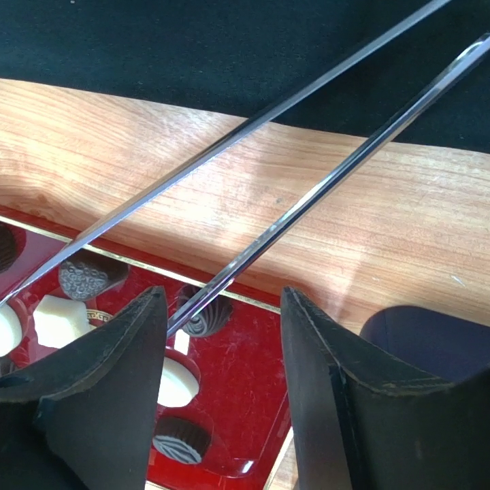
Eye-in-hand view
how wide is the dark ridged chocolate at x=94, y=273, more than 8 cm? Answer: No.
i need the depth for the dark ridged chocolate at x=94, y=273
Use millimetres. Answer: 221 mm.
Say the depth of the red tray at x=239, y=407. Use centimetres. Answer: 25.9 cm.
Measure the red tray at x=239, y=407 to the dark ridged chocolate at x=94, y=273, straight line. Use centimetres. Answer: 11.7 cm.
